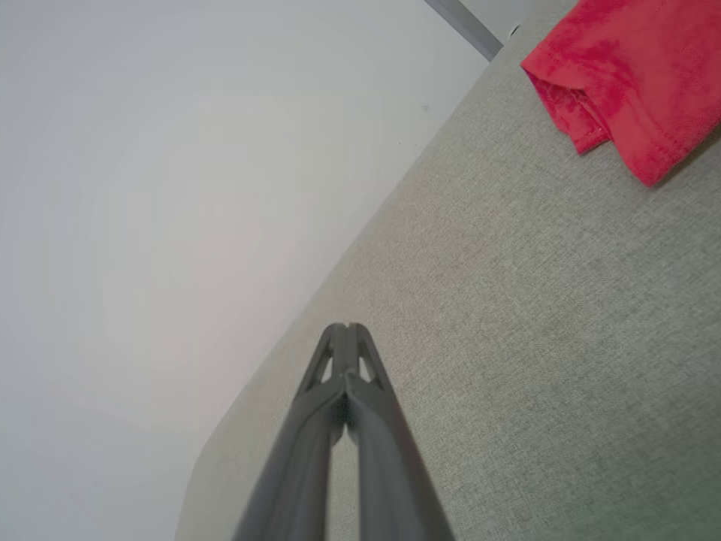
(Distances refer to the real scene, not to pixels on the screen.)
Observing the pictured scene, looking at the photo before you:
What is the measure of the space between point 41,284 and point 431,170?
1.961 feet

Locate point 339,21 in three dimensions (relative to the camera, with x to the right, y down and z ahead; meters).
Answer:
(-0.029, -0.337, 0.519)

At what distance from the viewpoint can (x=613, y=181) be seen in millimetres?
184

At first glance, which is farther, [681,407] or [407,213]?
[407,213]

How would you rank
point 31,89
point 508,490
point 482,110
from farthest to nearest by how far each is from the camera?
point 31,89, point 482,110, point 508,490

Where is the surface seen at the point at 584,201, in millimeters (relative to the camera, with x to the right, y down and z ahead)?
(112, -34, 192)

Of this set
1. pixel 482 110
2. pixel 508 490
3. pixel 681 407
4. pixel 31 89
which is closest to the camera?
pixel 681 407

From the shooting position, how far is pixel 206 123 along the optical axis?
550 millimetres

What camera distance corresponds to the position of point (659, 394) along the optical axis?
0.130 metres

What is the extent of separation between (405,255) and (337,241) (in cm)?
37.1

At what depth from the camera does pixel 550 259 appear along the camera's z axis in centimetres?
19.1

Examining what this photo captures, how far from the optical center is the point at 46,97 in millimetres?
471

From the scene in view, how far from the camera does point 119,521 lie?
0.673 metres

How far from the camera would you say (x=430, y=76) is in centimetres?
56.7

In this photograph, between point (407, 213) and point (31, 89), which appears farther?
point (31, 89)

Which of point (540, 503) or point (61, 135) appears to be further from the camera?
point (61, 135)

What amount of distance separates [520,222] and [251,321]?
53.2 cm

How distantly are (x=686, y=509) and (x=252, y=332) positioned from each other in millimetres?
623

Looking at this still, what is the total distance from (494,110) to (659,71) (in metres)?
0.150

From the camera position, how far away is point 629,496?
0.122 metres

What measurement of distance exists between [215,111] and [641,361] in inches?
22.91

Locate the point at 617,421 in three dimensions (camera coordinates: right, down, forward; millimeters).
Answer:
(96, 56, 136)

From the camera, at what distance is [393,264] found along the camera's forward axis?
0.326 meters
